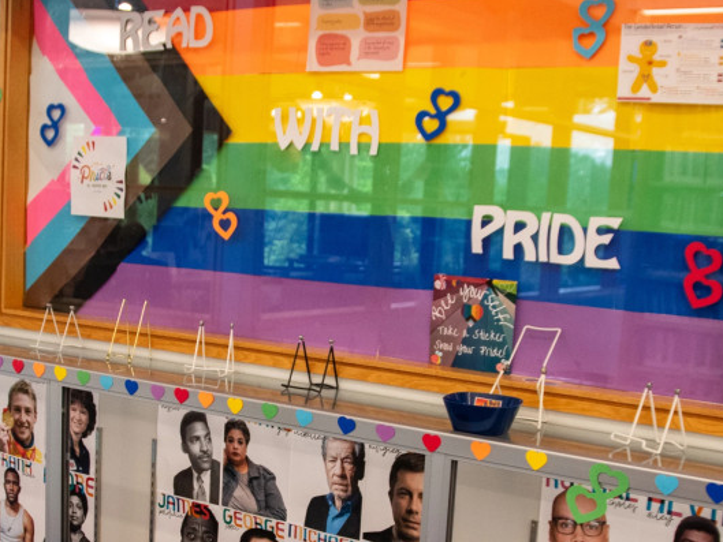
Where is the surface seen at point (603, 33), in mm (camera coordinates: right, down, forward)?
(562, -554, 2044)

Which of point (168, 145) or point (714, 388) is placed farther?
point (168, 145)

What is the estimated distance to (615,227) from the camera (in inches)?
80.6

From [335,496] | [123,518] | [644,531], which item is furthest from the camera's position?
[123,518]

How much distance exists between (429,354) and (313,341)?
1.15 ft

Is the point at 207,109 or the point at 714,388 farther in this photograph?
the point at 207,109

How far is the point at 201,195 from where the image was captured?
8.46 feet

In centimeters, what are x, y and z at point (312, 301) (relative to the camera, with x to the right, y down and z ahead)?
(-14, 8, 242)

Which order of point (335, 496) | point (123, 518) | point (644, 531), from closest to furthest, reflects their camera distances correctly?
point (644, 531)
point (335, 496)
point (123, 518)

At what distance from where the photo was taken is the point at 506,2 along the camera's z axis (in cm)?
215

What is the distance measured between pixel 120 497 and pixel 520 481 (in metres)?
1.30

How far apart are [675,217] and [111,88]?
174 centimetres

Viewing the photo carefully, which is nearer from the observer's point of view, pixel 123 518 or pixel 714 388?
pixel 714 388

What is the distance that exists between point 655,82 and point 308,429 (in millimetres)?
1146

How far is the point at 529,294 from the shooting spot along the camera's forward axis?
7.03ft

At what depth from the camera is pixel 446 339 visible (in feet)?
7.31

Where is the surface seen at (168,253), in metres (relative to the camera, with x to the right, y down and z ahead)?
(-0.60, -0.05, 2.64)

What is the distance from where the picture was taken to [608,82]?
2.04 meters

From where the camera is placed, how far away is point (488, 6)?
7.14 feet

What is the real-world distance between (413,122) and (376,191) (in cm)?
21

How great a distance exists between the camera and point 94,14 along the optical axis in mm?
2745

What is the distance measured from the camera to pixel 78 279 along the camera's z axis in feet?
9.21

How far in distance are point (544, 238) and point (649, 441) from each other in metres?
0.53
